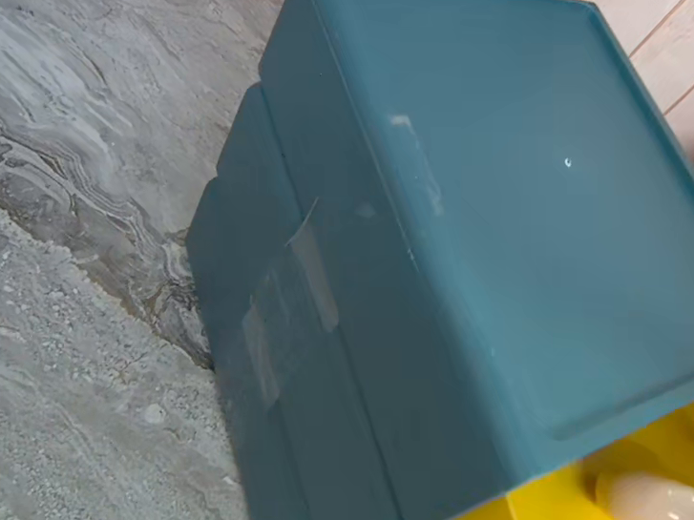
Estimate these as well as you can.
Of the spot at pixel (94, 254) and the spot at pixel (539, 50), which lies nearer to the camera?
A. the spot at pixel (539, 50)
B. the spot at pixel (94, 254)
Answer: A
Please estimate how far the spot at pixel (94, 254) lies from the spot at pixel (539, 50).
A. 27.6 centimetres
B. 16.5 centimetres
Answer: A
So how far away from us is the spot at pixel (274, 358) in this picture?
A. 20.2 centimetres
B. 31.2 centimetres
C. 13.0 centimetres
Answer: B
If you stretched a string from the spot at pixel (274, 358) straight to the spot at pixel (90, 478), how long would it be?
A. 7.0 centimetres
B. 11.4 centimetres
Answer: B
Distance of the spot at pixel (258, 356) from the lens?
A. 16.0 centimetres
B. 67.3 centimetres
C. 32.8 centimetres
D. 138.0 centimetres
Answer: C
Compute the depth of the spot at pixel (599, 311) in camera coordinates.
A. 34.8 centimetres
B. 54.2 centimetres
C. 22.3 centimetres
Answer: C
